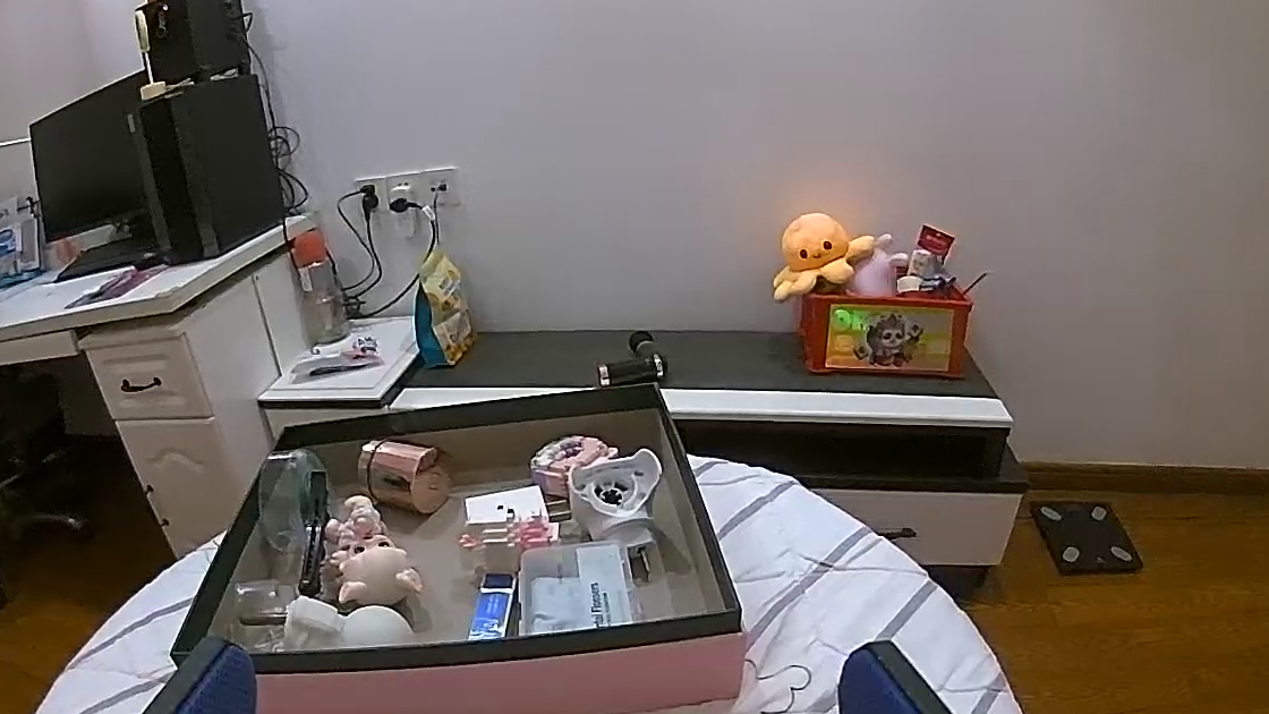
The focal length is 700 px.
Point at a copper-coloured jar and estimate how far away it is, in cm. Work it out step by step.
Position in the image: (405, 475)
Edges: (358, 469), (449, 485)
Size in pixels = sqrt((449 - 358)**2 + (485 - 469)**2) = 92 px
Physical size ~ 6.5 cm
Depth = focal length * physical size / size in pixels = 700 * 6.5 / 92 = 49.5 cm
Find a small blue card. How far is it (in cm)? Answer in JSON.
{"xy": [492, 617], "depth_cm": 36.4}
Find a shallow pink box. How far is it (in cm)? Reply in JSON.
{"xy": [495, 688], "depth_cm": 30.9}
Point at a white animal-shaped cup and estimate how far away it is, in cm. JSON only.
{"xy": [614, 495], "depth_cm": 42.7}
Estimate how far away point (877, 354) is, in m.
1.207
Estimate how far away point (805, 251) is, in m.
1.193
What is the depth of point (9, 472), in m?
1.518
